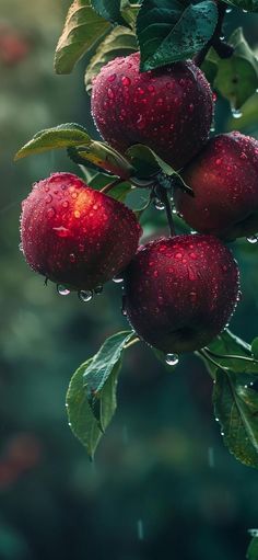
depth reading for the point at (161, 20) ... 100.2 cm
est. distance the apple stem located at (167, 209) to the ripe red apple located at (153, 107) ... 7.5 cm
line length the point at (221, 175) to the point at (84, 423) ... 24.1 cm
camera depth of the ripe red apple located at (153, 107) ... 100.4 cm
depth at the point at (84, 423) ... 118.5 cm
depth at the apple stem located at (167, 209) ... 104.8 cm
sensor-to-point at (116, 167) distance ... 101.4 cm
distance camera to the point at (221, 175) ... 103.5 cm
